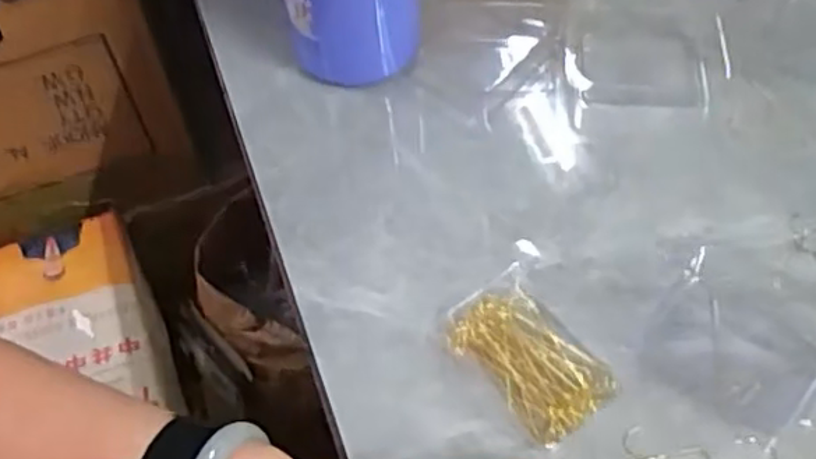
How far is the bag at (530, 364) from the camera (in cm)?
37.3
